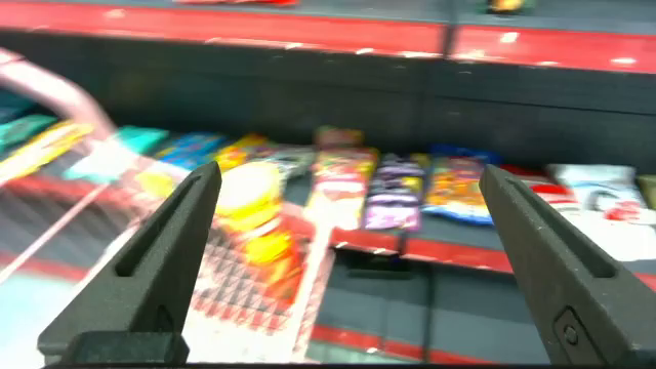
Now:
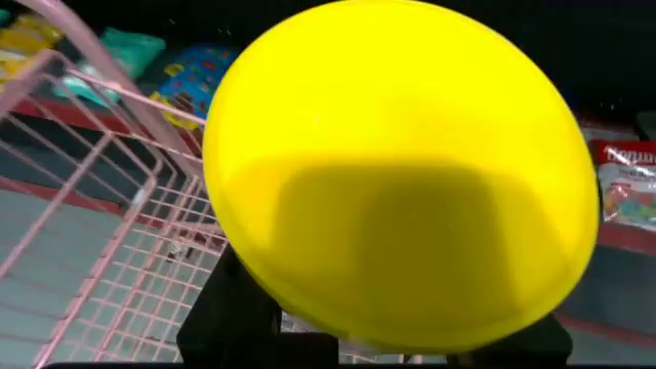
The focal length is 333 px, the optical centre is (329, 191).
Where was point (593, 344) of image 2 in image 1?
out of view
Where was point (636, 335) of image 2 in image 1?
out of view
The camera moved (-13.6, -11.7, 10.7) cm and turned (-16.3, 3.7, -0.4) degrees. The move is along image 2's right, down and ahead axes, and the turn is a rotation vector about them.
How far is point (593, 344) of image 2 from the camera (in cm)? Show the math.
In image 1: out of view, so can't triangulate
Estimated depth ≈ 95.0 cm
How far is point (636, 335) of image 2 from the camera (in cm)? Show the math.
In image 1: out of view, so can't triangulate
Estimated depth ≈ 94.7 cm
